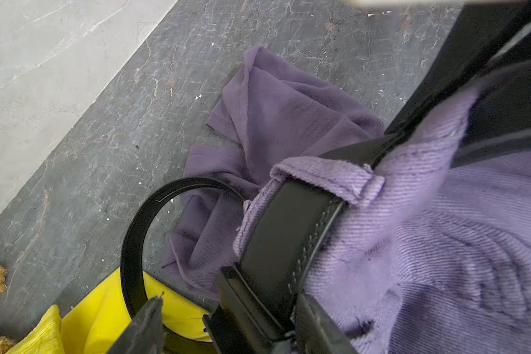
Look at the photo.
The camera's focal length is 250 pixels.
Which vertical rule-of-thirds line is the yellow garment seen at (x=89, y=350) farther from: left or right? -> Right.
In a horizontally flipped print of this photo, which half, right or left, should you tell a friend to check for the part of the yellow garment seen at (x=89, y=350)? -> Right.
